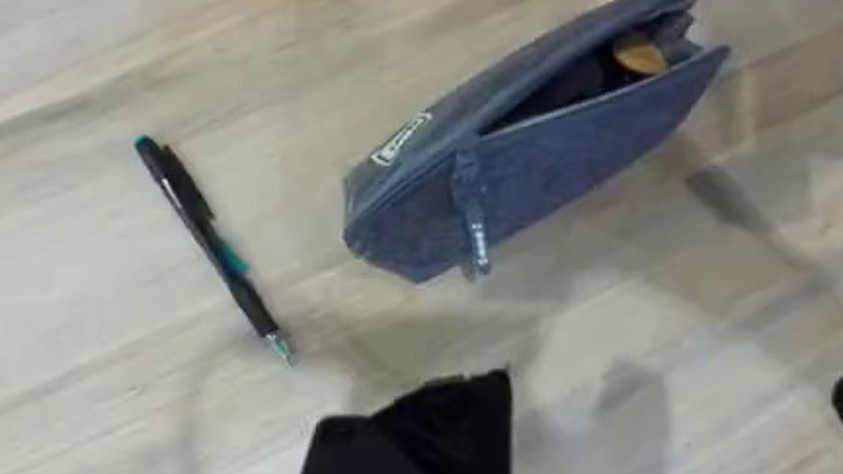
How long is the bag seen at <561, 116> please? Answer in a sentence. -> The actual length of the bag seen at <561, 116> is close to 9.3 in.
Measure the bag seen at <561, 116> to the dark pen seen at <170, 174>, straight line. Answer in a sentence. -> The distance of the bag seen at <561, 116> from the dark pen seen at <170, 174> is about 8.6 in.
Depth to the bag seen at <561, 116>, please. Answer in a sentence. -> In this image, the depth of the bag seen at <561, 116> is roughly 13.5 in.
